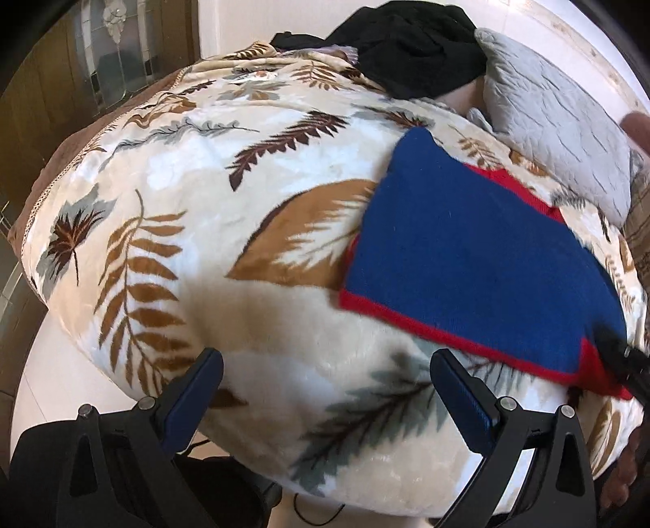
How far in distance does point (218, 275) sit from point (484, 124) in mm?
558

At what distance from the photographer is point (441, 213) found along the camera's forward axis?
0.543 feet

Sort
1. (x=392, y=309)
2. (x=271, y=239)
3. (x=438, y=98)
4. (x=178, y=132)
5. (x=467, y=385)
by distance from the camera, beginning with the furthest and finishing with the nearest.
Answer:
1. (x=438, y=98)
2. (x=178, y=132)
3. (x=271, y=239)
4. (x=392, y=309)
5. (x=467, y=385)

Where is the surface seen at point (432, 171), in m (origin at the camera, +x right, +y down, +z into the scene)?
(0.098, -0.098, 0.195)

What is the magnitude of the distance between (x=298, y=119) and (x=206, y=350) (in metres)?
0.303

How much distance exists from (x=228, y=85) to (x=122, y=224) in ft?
1.383

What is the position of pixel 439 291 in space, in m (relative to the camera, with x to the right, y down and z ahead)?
(0.068, 0.007, 0.135)

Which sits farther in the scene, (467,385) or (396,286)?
(396,286)

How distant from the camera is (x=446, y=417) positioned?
119 mm

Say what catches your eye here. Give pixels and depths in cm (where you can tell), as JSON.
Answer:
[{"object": "grey quilted pillow", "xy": [561, 122]}, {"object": "leaf-print blanket", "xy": [244, 171], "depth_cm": 20.7}, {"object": "folded blue knit garment", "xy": [467, 260], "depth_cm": 14.9}]

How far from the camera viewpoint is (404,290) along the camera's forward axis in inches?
5.14

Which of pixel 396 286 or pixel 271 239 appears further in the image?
pixel 271 239

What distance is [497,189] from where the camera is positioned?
0.742 ft

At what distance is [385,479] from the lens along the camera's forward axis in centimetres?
10.5

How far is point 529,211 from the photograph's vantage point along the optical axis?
0.217m

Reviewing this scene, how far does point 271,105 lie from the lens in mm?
303

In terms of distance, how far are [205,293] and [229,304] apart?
0.018 meters

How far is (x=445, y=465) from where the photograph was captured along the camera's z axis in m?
0.106
